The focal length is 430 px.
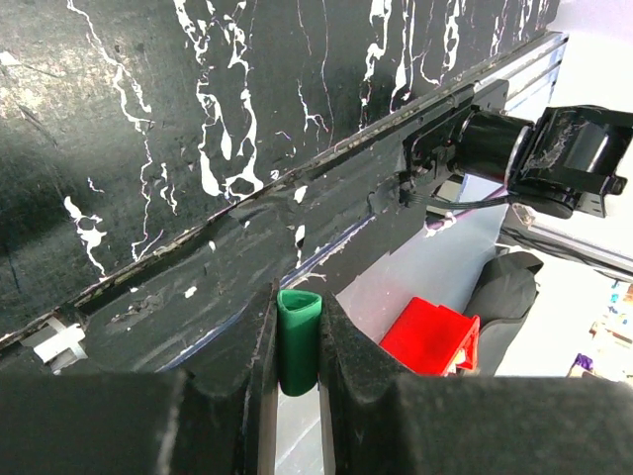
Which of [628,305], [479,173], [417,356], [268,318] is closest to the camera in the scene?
[268,318]

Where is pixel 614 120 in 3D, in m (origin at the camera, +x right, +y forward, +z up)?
(0.229, 0.331, 0.090)

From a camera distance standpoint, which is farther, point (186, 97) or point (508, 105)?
point (508, 105)

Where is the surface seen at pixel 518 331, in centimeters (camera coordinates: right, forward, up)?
(35.0, 74.3, -16.2)

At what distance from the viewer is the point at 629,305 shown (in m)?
2.765

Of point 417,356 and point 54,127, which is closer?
point 54,127

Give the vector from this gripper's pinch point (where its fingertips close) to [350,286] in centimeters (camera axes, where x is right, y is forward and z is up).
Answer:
(3.6, 23.5, -2.4)

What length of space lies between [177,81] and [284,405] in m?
0.292

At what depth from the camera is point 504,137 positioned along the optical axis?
0.388m

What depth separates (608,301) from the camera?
2.834 m

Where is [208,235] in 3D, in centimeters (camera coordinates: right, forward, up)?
(-6.0, 23.6, 0.1)

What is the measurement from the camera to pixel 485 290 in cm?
71.0

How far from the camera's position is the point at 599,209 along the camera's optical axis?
1.111 ft

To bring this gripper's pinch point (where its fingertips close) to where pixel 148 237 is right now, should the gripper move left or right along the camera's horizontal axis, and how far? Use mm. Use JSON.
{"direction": "left", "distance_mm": 75}

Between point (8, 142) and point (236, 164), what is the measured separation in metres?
0.107

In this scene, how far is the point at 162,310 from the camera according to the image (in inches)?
9.10

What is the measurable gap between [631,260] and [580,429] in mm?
748

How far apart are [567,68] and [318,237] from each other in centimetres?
50.1

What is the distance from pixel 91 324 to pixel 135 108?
0.340 ft

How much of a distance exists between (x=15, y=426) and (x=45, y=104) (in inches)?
6.08

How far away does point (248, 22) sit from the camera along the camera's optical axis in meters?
0.203

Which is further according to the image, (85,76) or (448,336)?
(448,336)

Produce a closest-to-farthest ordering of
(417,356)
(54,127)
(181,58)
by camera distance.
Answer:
1. (54,127)
2. (181,58)
3. (417,356)

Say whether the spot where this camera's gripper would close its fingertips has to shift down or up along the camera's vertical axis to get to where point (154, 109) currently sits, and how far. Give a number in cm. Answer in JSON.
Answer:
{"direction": "up", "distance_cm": 7.6}

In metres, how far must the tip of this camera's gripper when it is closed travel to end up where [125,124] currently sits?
0.103

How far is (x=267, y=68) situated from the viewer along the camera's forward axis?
22.2 cm

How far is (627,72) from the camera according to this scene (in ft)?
1.814
